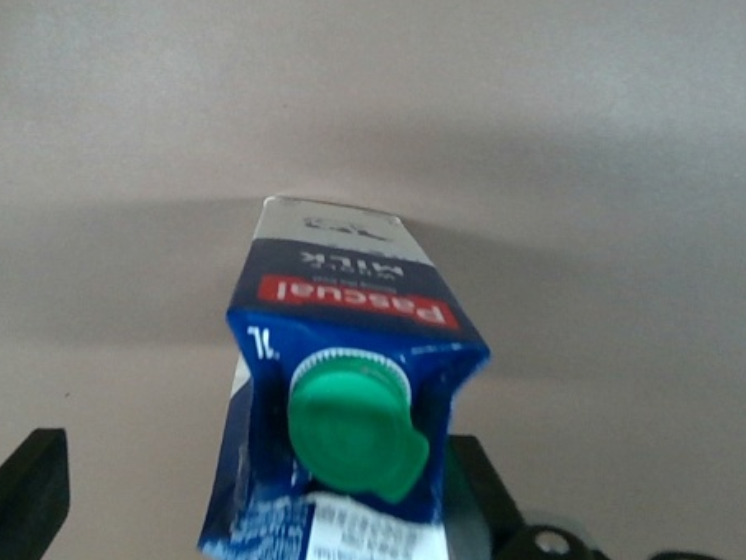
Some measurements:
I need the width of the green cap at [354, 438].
About 0.034m.
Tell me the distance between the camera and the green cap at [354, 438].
Roughly 0.158m from the viewpoint.
